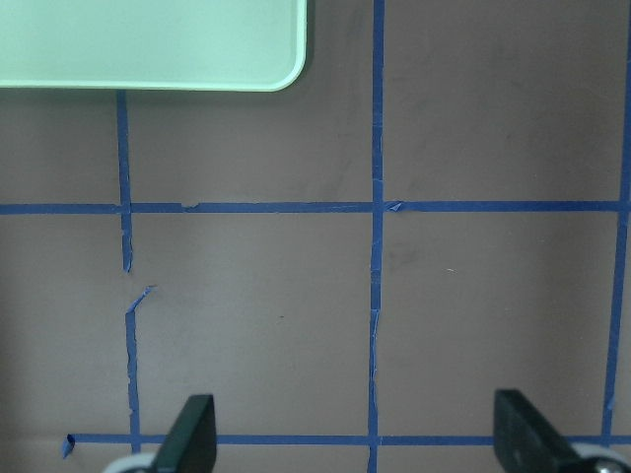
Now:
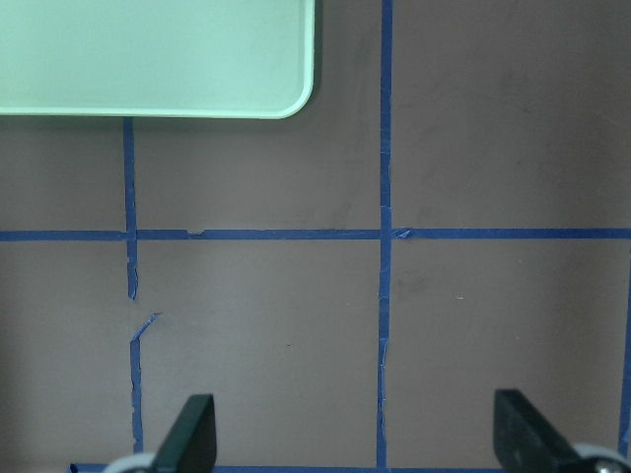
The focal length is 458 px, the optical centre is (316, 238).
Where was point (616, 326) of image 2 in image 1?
[602, 297]
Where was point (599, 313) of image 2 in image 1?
[586, 285]
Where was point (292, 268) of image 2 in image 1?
[285, 241]
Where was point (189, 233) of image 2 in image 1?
[183, 206]
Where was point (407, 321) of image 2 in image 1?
[398, 293]
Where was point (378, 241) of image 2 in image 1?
[370, 214]
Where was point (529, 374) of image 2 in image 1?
[518, 345]
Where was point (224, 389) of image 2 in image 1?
[219, 360]
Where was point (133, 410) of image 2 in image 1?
[129, 381]
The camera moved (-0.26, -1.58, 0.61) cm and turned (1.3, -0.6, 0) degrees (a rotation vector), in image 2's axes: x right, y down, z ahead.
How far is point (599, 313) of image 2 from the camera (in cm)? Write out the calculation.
In image 1: (586, 285)
Lens distortion: small
Without the rotation = (586, 285) rotated by (-1.3, 0.6, 0) degrees = (593, 296)
Shift in y = 296 - 313 = -17 px
Pixels from centre = 296 - 238 = 58 px
Depth = (focal length * move down - pixels from centre * move ahead) / shift = (458 * (-1.58) - 58 * 0.61) / (-17) = (-723.64 - 35.38) / (-17) = -759.02 / (-17) = 44.6 cm
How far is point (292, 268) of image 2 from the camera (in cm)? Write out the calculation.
In image 1: (285, 241)
Lens distortion: small
Without the rotation = (285, 241) rotated by (-1.3, 0.6, 0) degrees = (290, 251)
Shift in y = 251 - 268 = -17 px
Pixels from centre = 251 - 238 = 13 px
Depth = (focal length * move down - pixels from centre * move ahead) / shift = (458 * (-1.58) - 13 * 0.61) / (-17) = (-723.64 - 7.93) / (-17) = -731.57 / (-17) = 43.0 cm
